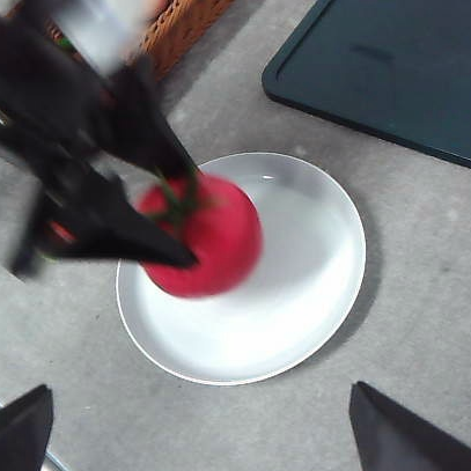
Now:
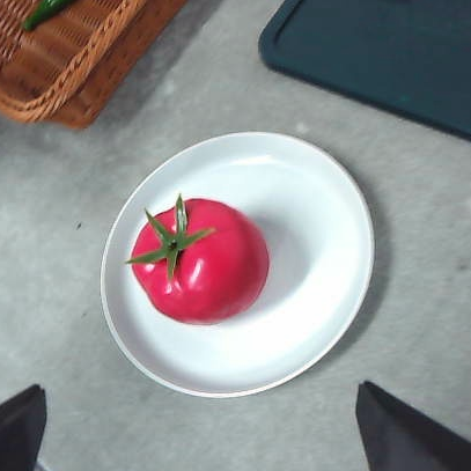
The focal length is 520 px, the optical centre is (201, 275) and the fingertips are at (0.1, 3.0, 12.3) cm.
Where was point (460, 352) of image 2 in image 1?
[444, 343]
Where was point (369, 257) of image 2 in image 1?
[362, 260]
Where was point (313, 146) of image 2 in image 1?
[310, 164]
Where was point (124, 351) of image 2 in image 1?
[136, 344]
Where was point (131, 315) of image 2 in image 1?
[142, 313]
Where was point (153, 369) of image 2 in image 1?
[162, 361]
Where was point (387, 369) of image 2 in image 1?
[379, 360]
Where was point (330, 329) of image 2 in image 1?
[327, 324]
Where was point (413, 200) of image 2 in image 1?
[401, 212]
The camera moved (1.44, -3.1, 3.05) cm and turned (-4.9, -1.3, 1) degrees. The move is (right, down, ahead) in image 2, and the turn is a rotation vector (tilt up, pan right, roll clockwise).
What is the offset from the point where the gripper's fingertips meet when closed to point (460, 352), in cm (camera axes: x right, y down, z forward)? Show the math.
Same point in image 1: (444, 343)
Lens distortion: small
With the camera's turn undone = (444, 343) rotated by (4.9, 1.3, -1) degrees = (457, 294)
Shift in y = 294 − 352 = -58 px
Pixels from centre = 294 − 275 = 19 px
Depth = (focal length × move down − pixels from centre × move ahead) ÷ shift = (520 × (-3.1) − 19 × 3.05) ÷ (-58) = (-1612 − 57.95) ÷ (-58) = -1669.95 ÷ (-58) = 28.8 cm
Right of the camera = (x − centre x) × depth ÷ focal length = (460 − 201) × 28.8 ÷ 520 = 14.3 cm
Down from the camera = (y − centre y) × depth ÷ focal length = (352 − 275) × 28.8 ÷ 520 = 4.3 cm
Offset = (right, down, depth) − fingertips = (14.3, 4.3, 28.8) − (0.1, 3.0, 12.3) = (14.2, 1.3, 16.5) cm
Between the fingers? no
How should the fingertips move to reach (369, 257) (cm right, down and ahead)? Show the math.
Same point in image 1: (362, 260)
Lens distortion: small
With the camera's turn undone = (362, 260) rotated by (4.9, 1.3, -1) degrees = (375, 212)
Shift in y = 212 − 257 = -45 px
Pixels from centre = 212 − 275 = -63 px
Depth = (focal length × move down − pixels from centre × move ahead) ÷ shift = (520 × (-3.1) − (-63) × 3.05) ÷ (-45) = (-1612 − (-192.15)) ÷ (-45) = -1419.85 ÷ (-45) = 31.6 cm
Right of the camera = (x − centre x) × depth ÷ focal length = (369 − 201) × 31.6 ÷ 520 = 10.2 cm
Down from the camera = (y − centre y) × depth ÷ focal length = (257 − 275) × 31.6 ÷ 520 = -1.1 cm
Offset = (right, down, depth) − fingertips = (10.2, -1.1, 31.6) − (0.1, 3.0, 12.3) = (10.1, -4.1, 19.3) cm
Between the fingers? no
